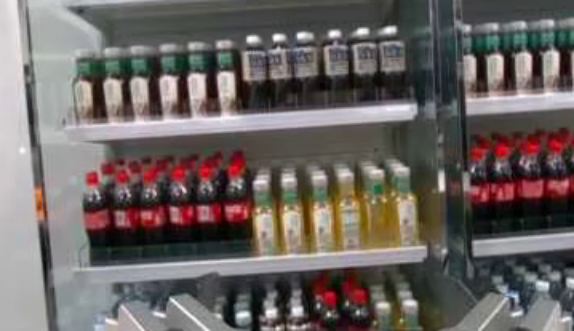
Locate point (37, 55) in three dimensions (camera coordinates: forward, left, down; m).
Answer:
(1.249, 0.589, -0.260)

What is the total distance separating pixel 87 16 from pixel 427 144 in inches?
37.82

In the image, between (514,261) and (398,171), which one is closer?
(398,171)

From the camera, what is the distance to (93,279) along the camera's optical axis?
1.35 m

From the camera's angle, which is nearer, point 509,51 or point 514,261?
point 509,51

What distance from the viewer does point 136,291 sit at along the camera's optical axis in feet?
5.13

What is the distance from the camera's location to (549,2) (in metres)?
1.49

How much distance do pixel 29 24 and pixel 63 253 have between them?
1.820ft

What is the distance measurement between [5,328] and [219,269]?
1.19m

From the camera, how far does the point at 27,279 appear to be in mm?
1981

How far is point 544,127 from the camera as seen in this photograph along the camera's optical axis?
63.45 inches

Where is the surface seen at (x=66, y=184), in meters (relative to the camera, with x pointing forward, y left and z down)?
(1.365, 0.566, 0.049)

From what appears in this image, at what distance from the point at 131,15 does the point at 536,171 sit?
1162mm

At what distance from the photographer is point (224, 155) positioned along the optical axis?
161.3 cm

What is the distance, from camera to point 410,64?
1.34 m

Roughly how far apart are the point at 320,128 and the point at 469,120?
0.45 m

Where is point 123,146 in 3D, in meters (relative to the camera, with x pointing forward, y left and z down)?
(1.636, 0.502, -0.059)

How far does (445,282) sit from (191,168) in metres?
0.73

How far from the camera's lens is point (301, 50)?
1.32 metres

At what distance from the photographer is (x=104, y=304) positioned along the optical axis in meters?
1.50
